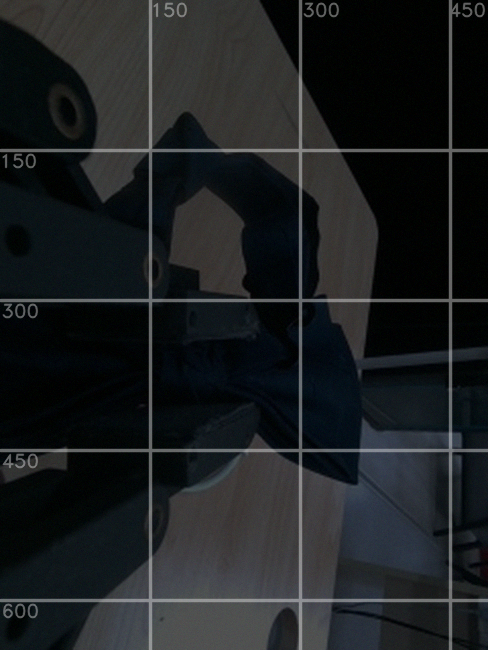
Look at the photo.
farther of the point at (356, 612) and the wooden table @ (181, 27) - the point at (356, 612)
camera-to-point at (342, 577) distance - 152.3cm
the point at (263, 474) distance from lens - 36.4cm
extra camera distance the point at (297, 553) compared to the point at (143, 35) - 7.6cm
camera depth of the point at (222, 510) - 31.8cm
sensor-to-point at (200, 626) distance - 28.7cm
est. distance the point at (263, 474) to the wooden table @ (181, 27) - 36.5cm
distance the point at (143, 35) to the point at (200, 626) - 40.9cm
